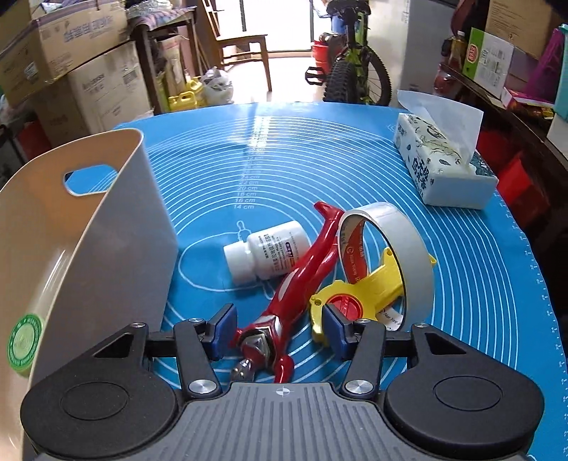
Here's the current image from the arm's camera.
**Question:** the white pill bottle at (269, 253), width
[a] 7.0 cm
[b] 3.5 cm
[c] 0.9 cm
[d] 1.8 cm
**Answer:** [b] 3.5 cm

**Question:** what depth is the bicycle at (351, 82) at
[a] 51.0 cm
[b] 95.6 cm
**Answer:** [a] 51.0 cm

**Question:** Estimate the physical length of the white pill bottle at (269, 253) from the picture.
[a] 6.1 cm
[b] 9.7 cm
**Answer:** [a] 6.1 cm

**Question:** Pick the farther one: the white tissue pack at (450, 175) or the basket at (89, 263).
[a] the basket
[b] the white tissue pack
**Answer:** [b] the white tissue pack

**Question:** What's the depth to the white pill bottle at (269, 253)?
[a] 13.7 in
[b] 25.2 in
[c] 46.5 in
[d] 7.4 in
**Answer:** [d] 7.4 in

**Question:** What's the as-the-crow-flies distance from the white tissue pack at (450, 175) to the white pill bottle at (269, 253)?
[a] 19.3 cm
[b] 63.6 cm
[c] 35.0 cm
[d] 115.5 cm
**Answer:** [a] 19.3 cm

